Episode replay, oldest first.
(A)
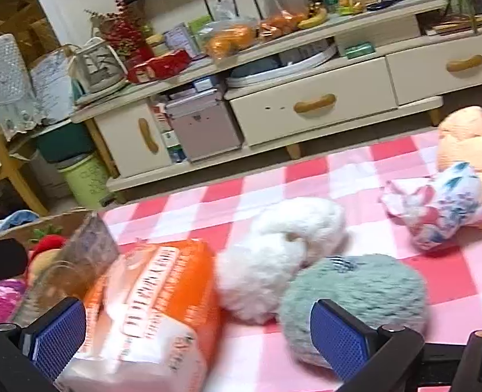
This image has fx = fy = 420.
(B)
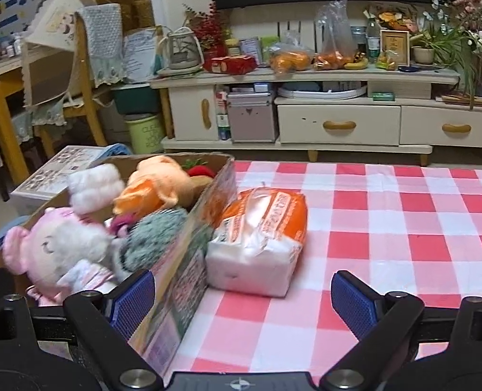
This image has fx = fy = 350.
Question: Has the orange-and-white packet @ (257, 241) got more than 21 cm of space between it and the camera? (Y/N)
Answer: Y

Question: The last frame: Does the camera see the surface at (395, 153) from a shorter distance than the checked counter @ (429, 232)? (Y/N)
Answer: N

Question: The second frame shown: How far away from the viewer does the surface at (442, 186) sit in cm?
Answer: It's about 48 cm away.

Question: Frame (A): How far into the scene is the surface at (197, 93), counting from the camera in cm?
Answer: That's 132 cm.

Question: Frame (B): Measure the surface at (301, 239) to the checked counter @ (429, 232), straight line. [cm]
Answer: Best guess: 18 cm.

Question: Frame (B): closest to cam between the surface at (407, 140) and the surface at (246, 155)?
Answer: The closer one is the surface at (407, 140).

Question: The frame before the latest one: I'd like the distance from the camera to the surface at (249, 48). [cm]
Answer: It's roughly 125 cm from the lens.

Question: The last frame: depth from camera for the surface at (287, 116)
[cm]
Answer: About 141 cm from the camera.

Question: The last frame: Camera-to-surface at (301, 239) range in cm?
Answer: Depth: 36 cm.

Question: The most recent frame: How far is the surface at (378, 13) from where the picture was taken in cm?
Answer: About 133 cm from the camera.

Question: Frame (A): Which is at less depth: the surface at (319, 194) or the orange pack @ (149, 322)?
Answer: It looks like the orange pack @ (149, 322) is nearer.

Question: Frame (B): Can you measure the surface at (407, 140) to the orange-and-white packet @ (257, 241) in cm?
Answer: Close to 121 cm.

